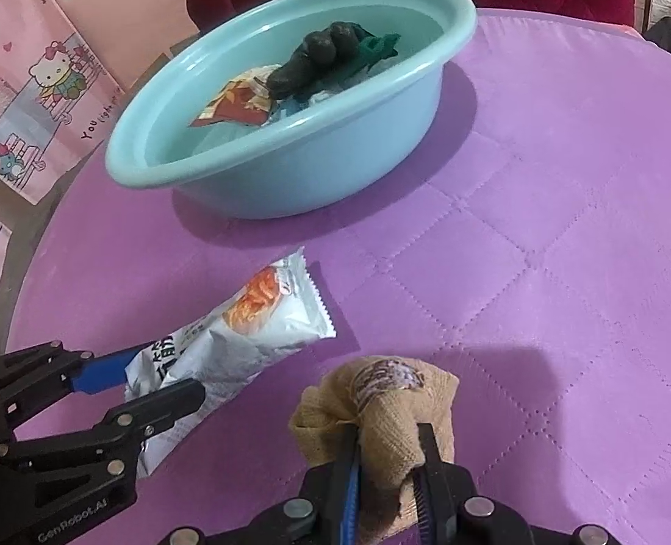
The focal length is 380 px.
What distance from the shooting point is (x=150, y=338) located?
24.7cm

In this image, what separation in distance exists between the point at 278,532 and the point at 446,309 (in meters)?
0.144

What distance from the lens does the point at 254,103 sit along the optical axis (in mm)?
239

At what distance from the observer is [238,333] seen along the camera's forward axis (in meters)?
0.159

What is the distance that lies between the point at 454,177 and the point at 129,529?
0.318 m

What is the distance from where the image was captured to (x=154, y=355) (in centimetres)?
17.5

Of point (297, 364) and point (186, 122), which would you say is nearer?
point (297, 364)

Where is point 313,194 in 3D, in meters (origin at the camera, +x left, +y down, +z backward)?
(0.013, -0.046, -0.218)

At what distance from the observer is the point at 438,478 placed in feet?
0.250

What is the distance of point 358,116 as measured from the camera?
169mm

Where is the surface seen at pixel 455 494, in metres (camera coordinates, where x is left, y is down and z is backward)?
(-0.027, 0.051, -0.072)

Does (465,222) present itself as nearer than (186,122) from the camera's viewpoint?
Yes

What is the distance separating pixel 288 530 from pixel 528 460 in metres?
0.120

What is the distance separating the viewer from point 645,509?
9.6 centimetres

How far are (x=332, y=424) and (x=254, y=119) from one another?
20.3 centimetres

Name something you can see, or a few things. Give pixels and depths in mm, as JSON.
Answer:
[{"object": "bunched tan sock", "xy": [388, 398], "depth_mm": 104}]

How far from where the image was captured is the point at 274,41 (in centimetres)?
31.5

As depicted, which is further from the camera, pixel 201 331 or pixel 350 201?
pixel 350 201
